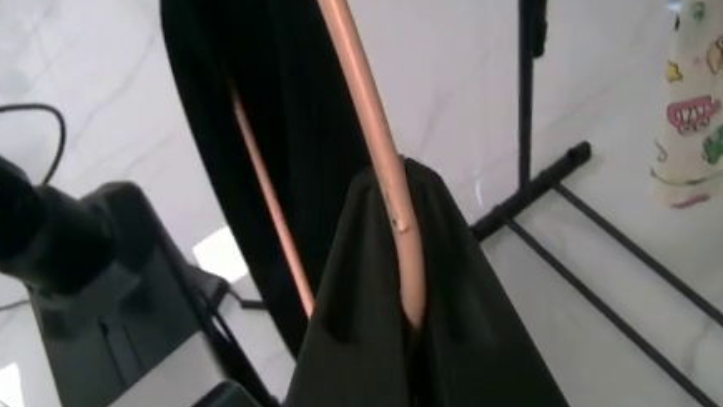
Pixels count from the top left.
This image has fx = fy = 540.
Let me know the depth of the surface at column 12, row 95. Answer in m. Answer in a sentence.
The depth of the surface at column 12, row 95 is 1.97 metres.
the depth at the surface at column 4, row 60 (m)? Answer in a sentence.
Judging by eye, the surface at column 4, row 60 is 2.11 metres from the camera.
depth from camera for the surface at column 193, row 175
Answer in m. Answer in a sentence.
The picture puts the surface at column 193, row 175 at a depth of 1.52 metres.
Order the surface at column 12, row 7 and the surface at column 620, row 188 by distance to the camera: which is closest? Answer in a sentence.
Of the surface at column 12, row 7 and the surface at column 620, row 188, the camera is closer to the surface at column 620, row 188.
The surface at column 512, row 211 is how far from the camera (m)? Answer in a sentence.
Looking through the camera, the surface at column 512, row 211 is about 1.21 metres away.
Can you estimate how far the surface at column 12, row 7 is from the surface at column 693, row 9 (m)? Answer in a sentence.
The straight-line distance between the surface at column 693, row 9 and the surface at column 12, row 7 is 2.72 metres.
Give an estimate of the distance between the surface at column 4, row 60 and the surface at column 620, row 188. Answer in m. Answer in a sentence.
The straight-line distance between the surface at column 4, row 60 and the surface at column 620, row 188 is 2.29 metres.
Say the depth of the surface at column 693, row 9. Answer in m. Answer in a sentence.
The depth of the surface at column 693, row 9 is 0.41 metres.
